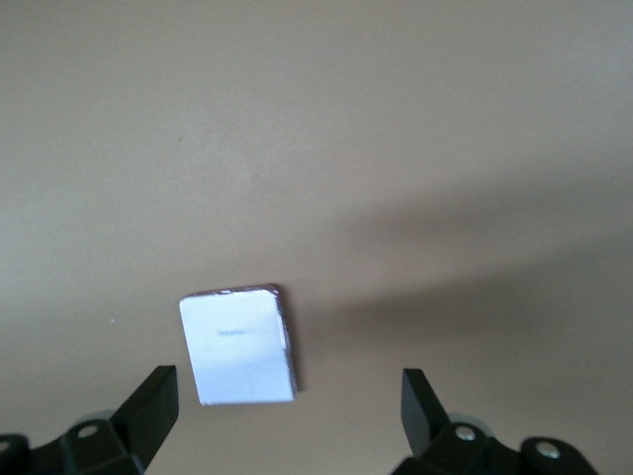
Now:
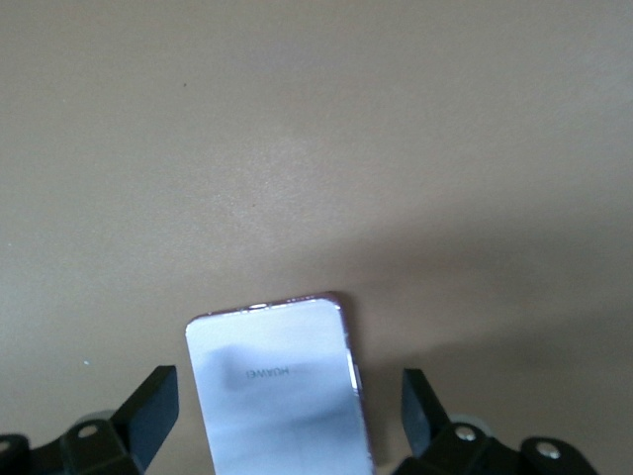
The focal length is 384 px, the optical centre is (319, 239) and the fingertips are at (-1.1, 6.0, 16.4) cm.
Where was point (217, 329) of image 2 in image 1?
[199, 305]
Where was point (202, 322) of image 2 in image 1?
[190, 300]
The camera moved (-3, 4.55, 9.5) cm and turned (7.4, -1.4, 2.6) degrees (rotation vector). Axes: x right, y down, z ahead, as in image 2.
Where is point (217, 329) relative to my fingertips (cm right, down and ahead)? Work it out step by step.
Same point in image 1: (199, 305)
Lens distortion: small
Without the rotation = (199, 305) rotated by (-7.4, 1.4, -2.6) degrees = (210, 362)
Shift in y = 362 - 329 = 33 px
Pixels from centre = 362 - 239 = 123 px
Depth = (focal length * move down - pixels from centre * move ahead) / shift = (384 * 4.55 - 123 * 9.5) / 33 = (1747.2 - 1168.5) / 33 = 578.7 / 33 = 17.5 cm
Right of the camera = (x - centre x) * depth / focal length = (217 - 319) * 17.5 / 384 = -4.6 cm
Down from the camera = (y - centre y) * depth / focal length = (329 - 239) * 17.5 / 384 = 4.1 cm
Offset = (right, down, depth) - fingertips = (-4.6, 4.1, 17.5) - (-1.1, 6.0, 16.4) = (-3.5, -1.9, 1.1) cm
If I closed now, would that point be between the fingertips? maybe
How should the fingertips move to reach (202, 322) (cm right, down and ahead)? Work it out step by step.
Same point in image 1: (190, 300)
Lens distortion: small
Without the rotation = (190, 300) rotated by (-7.4, 1.4, -2.6) degrees = (201, 357)
Shift in y = 357 - 322 = 35 px
Pixels from centre = 357 - 239 = 118 px
Depth = (focal length * move down - pixels from centre * move ahead) / shift = (384 * 4.55 - 118 * 9.5) / 35 = (1747.2 - 1121) / 35 = 626.2 / 35 = 17.9 cm
Right of the camera = (x - centre x) * depth / focal length = (202 - 319) * 17.9 / 384 = -5.5 cm
Down from the camera = (y - centre y) * depth / focal length = (322 - 239) * 17.9 / 384 = 3.9 cm
Offset = (right, down, depth) - fingertips = (-5.5, 3.9, 17.9) - (-1.1, 6.0, 16.4) = (-4.4, -2.1, 1.5) cm
If I closed now, would that point be between the fingertips? no
